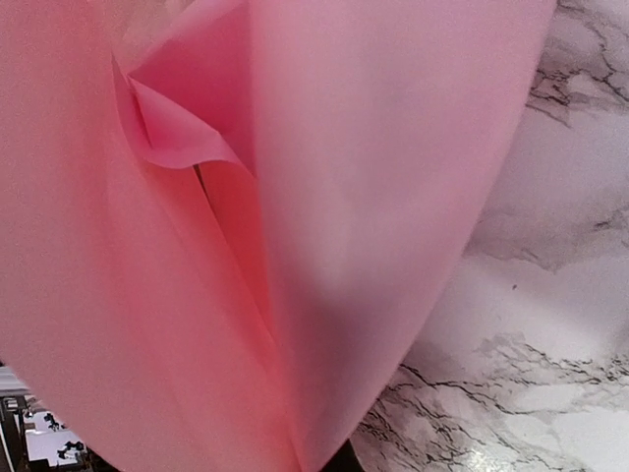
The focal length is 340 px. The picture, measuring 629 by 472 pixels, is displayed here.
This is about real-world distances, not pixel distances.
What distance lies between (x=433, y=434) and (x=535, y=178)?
103 mm

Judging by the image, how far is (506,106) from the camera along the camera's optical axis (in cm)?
12.2

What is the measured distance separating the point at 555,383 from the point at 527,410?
1.7cm

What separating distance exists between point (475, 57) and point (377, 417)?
18.6 centimetres

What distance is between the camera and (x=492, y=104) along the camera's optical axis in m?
0.126

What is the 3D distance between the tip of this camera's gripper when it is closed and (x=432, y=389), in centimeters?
7.9

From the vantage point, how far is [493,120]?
126mm

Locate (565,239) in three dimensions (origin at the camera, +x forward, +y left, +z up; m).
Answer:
(0.105, -0.100, -0.002)

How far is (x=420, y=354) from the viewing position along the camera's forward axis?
149mm

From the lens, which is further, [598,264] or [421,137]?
[421,137]

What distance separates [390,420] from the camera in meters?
0.157

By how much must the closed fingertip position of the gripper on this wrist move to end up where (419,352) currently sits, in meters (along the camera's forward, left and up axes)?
(0.056, -0.053, -0.005)

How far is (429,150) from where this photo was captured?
13.7 cm

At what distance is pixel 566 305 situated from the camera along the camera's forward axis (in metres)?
0.103

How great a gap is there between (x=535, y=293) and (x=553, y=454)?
0.072 m

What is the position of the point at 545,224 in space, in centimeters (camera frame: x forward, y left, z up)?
(11.1, -9.5, 0.3)

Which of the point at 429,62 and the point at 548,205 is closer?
the point at 548,205

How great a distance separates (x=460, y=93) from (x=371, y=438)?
18.1 centimetres

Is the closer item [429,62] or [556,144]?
[556,144]

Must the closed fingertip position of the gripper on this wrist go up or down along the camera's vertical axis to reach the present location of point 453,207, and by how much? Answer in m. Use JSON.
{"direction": "up", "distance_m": 0.063}

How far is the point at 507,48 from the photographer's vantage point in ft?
0.388

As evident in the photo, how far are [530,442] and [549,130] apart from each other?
0.429 ft

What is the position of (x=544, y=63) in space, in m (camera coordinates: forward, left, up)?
(0.108, -0.102, 0.073)

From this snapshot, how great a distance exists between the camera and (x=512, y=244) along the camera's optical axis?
12.1 centimetres
